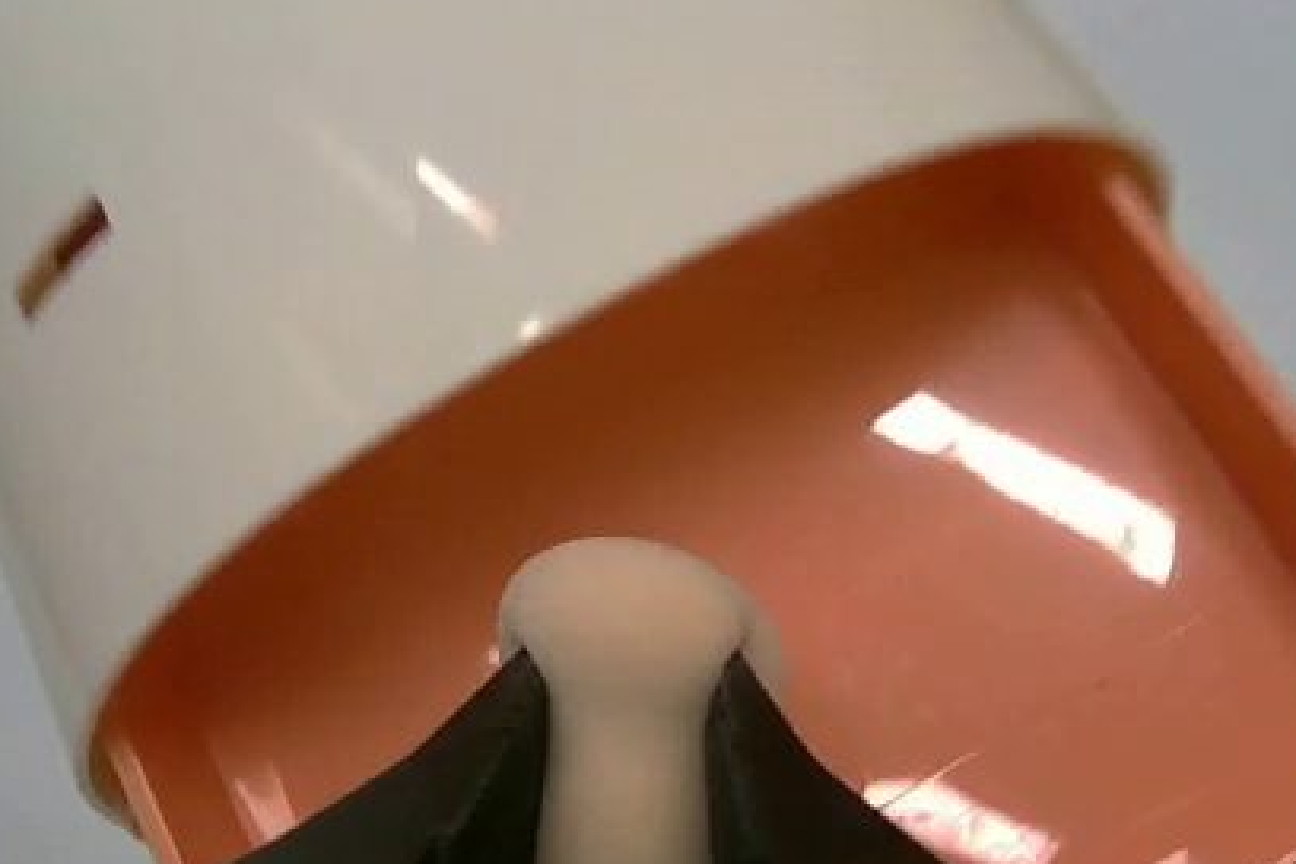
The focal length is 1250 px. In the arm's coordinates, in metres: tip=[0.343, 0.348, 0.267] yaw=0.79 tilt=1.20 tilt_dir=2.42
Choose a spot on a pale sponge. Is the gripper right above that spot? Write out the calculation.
Pale sponge: at (633, 627)
Where the gripper would land: (628, 681)
Error right in the picture ~ 0.002 m
Error up in the picture ~ 0.005 m
Picture right, in the arm's axes = (cos(yaw), sin(yaw)) = (cos(0.79), sin(0.79)) = (0.704, 0.710)
Picture up, in the arm's axes = (-sin(yaw), cos(yaw)) = (-0.710, 0.704)
Move = error right * picture right + error up * picture up = 0.002 * (0.704, 0.710) + 0.005 * (-0.710, 0.704) = (-0.002, 0.005) m
New position = tip + move = (0.343, 0.348) + (-0.002, 0.005) = (0.341, 0.353) m
Length of the move = sqrt((-0.002)**2 + 0.005**2) = 0.005 m
Lined up (within 0.02 m)? 0.005 < 0.02, so yes
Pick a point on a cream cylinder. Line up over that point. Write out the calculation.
Cream cylinder: at (274, 87)
Where the gripper would land: (628, 681)
Error right in the picture ~ -0.049 m
Error up in the picture ~ 0.081 m
Picture right, in the arm's axes = (cos(yaw), sin(yaw)) = (cos(0.79), sin(0.79)) = (0.704, 0.710)
Picture up, in the arm's axes = (-sin(yaw), cos(yaw)) = (-0.710, 0.704)
Move = error right * picture right + error up * picture up = -0.049 * (0.704, 0.710) + 0.081 * (-0.710, 0.704) = (-0.092, 0.022) m
New position = tip + move = (0.343, 0.348) + (-0.092, 0.022) = (0.251, 0.370) m
Length of the move = sqrt((-0.092)**2 + 0.022**2) = 0.095 m
Already lined up (within 0.02 m)? 0.095 >= 0.02, so no
